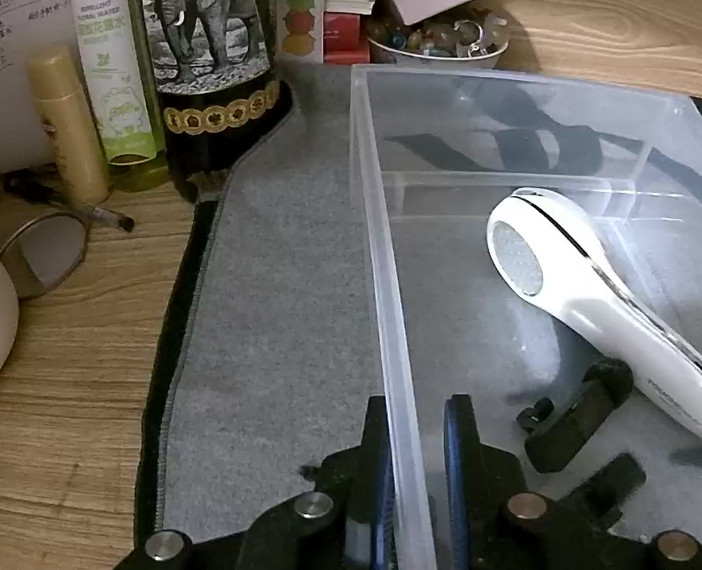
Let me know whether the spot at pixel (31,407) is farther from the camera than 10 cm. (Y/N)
Y.
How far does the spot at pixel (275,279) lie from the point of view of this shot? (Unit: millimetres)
217 mm.
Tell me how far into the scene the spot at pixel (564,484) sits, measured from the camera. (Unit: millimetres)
153 mm.
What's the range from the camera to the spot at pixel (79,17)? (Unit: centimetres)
20.2 cm.
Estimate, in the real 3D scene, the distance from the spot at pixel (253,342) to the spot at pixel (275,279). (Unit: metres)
0.033 m.
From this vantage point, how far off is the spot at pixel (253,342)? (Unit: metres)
0.197 m.
